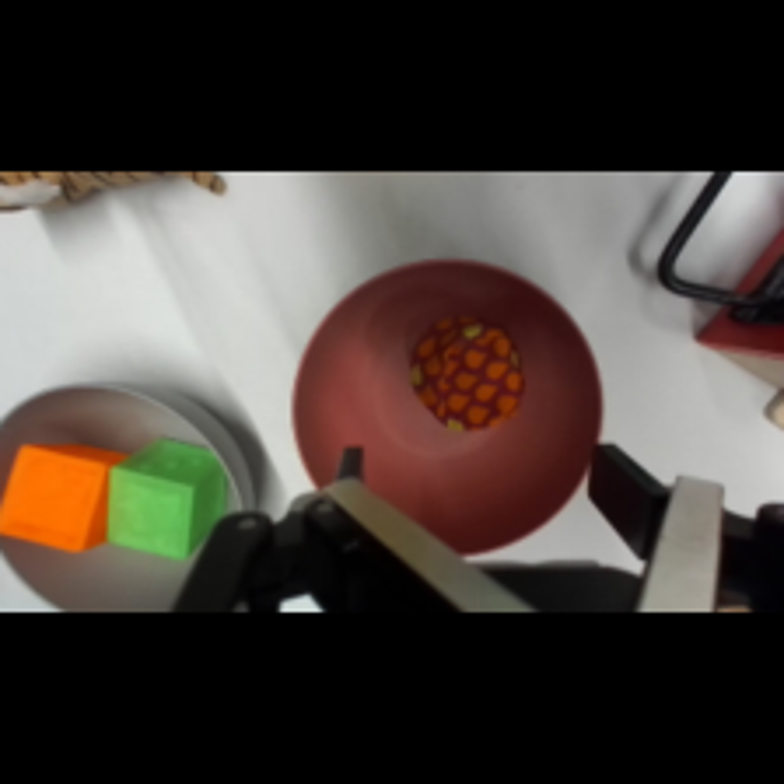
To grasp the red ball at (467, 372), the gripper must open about 0.067 meters.
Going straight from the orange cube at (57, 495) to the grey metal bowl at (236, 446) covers 0.108 meters.
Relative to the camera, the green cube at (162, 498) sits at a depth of 0.274 meters.
